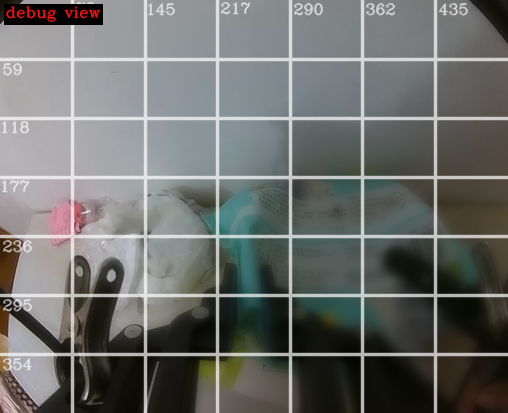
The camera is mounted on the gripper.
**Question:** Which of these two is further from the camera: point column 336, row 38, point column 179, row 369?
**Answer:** point column 336, row 38

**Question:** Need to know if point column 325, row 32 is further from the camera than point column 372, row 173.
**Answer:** no

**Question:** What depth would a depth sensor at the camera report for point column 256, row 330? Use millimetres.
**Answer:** 99 mm

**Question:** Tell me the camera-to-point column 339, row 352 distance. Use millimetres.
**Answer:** 63 mm

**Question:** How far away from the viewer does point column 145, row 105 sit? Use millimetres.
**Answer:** 155 mm

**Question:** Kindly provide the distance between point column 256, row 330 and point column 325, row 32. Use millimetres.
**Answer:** 184 mm

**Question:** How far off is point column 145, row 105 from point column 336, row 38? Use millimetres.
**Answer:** 156 mm

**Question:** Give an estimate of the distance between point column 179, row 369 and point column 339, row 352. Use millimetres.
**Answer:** 56 mm

